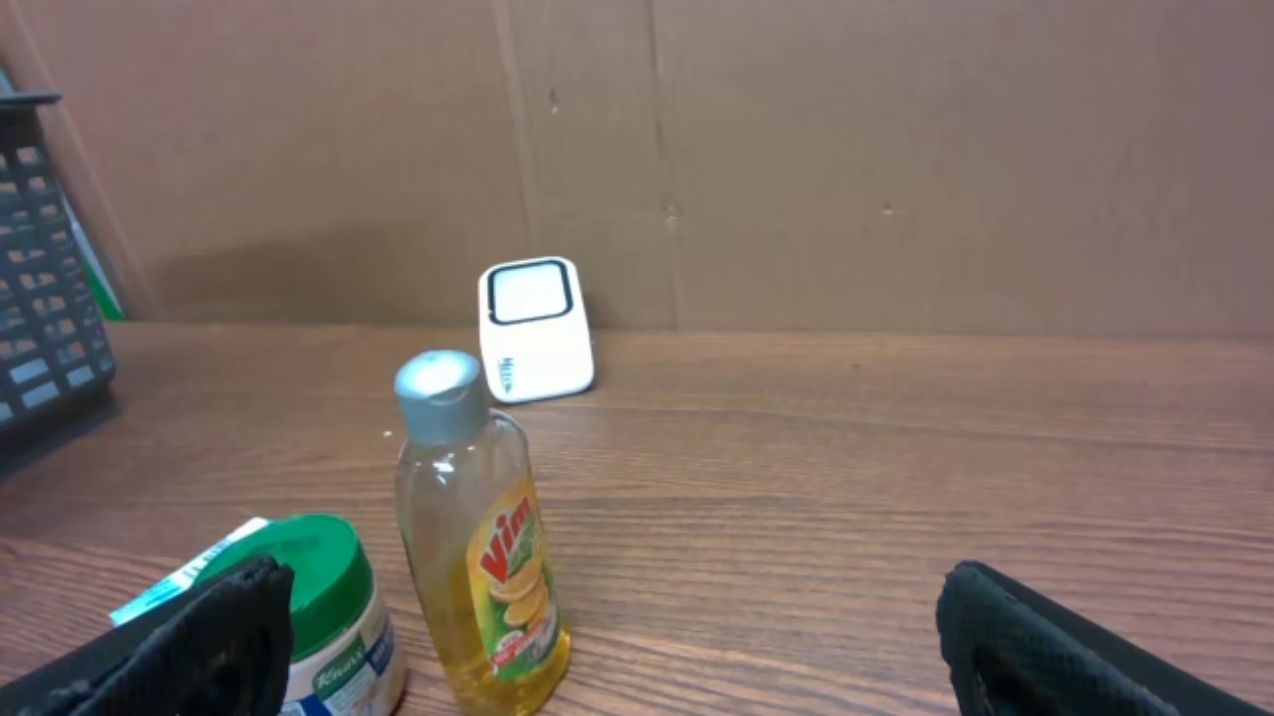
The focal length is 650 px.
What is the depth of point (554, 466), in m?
0.459
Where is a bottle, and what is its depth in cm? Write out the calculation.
Position in the image: (470, 526)
Endpoints: (406, 549), (540, 519)
Span in the image = sqrt((540 - 406)**2 + (549 - 519)**2) = 137 px
True span ~ 5.2 cm
Distance from the camera = focal length * true span / span in the image = 650 * 5.2 / 137 = 24.7 cm
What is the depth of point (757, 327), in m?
0.638
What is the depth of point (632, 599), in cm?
33.9
